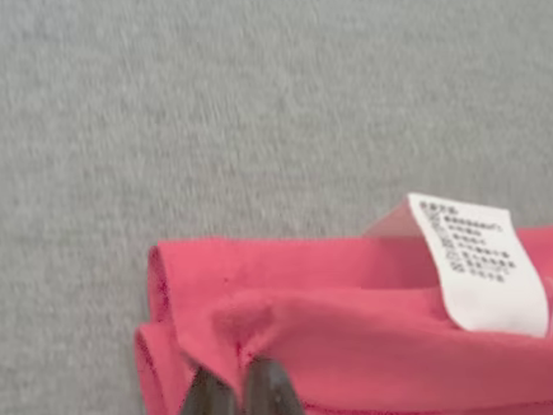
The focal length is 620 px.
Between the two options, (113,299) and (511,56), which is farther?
(511,56)

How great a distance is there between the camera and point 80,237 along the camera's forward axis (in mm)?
141

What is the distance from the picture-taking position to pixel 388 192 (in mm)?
181

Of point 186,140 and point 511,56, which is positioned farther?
point 511,56

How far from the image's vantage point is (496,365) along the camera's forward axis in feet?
0.435

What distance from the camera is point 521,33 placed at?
0.834 feet

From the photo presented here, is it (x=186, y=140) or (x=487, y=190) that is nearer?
(x=186, y=140)

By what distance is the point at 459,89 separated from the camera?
21.9 cm

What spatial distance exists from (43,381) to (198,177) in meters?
0.066

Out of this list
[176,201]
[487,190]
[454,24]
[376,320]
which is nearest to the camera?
[376,320]

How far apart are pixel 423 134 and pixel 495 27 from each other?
0.076m

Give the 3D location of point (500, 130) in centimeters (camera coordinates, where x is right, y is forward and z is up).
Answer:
(7.3, 21.4, 2.4)

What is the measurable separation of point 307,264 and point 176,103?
6.1cm

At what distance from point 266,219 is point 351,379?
0.178ft

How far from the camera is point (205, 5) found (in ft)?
0.657

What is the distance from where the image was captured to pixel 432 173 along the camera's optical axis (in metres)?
0.192

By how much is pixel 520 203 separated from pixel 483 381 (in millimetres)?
80

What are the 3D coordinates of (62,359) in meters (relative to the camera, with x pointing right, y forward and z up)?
(-0.045, 0.124, -0.031)

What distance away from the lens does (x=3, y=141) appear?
0.149 m

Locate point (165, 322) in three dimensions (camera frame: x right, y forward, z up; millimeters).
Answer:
(-23, 129, -24)

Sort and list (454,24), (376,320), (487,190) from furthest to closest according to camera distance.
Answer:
(454,24)
(487,190)
(376,320)

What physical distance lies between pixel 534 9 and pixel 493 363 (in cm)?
18.6

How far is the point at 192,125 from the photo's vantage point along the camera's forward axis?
0.171 metres
